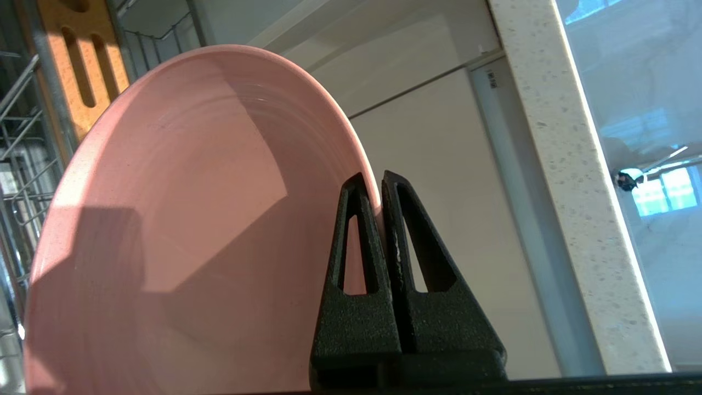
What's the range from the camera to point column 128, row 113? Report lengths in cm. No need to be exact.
approximately 17 centimetres
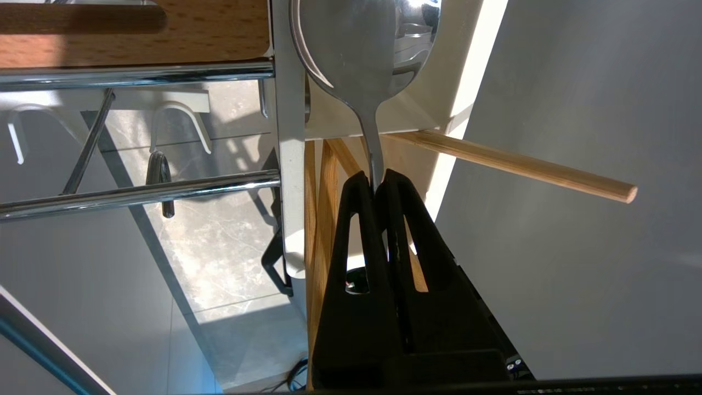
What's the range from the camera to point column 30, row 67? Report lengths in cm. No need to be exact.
approximately 10 centimetres
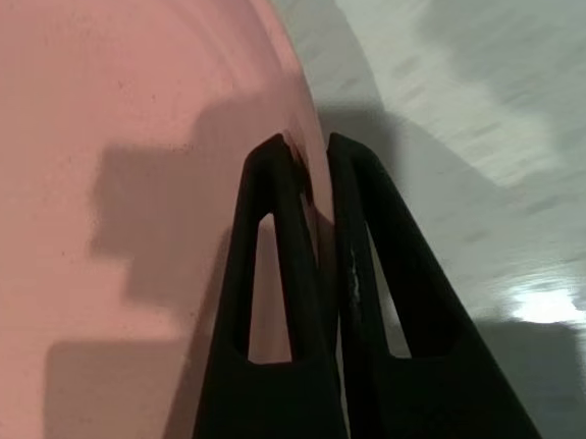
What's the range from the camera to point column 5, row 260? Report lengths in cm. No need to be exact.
approximately 16 centimetres
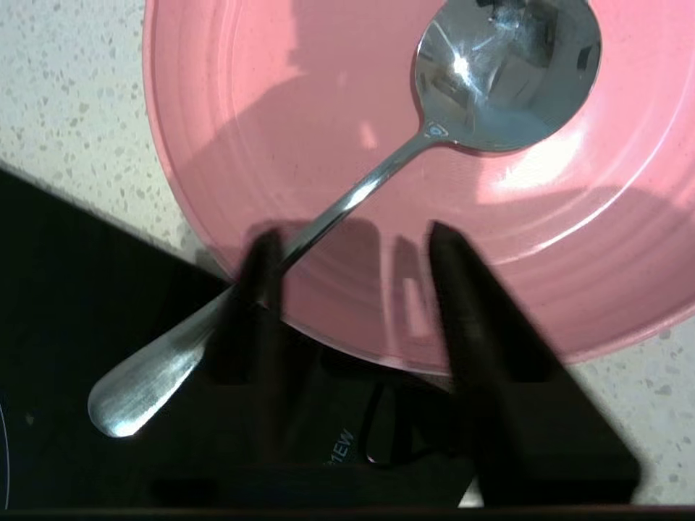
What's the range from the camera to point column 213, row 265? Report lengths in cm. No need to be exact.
approximately 17 centimetres
